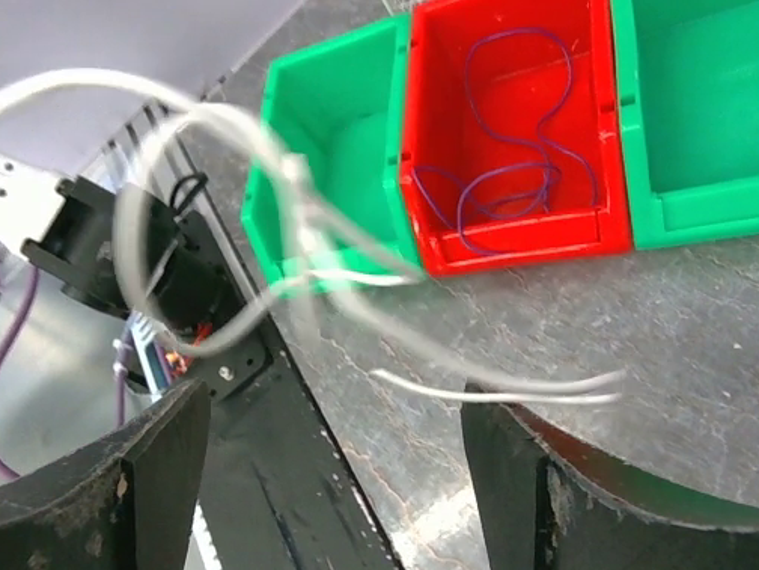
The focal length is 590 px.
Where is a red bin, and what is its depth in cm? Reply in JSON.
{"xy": [511, 97], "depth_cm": 42.1}
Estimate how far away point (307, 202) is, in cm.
44.6
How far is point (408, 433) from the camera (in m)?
0.373
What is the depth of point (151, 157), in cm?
62.3
